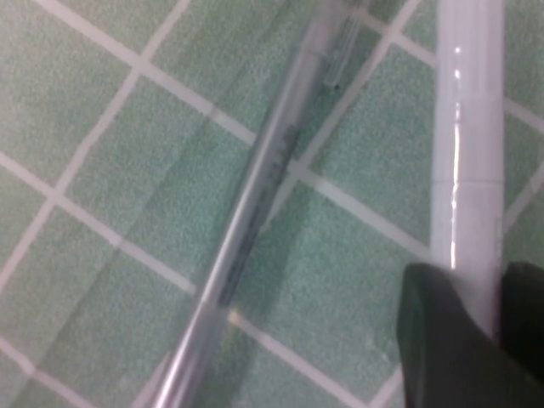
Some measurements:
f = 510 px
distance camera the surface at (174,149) 130 millimetres
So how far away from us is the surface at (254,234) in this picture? 128 millimetres
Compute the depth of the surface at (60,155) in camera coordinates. 131 millimetres
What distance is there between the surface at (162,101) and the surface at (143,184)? 22 millimetres
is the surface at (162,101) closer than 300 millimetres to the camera Yes
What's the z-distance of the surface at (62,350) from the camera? 131 millimetres
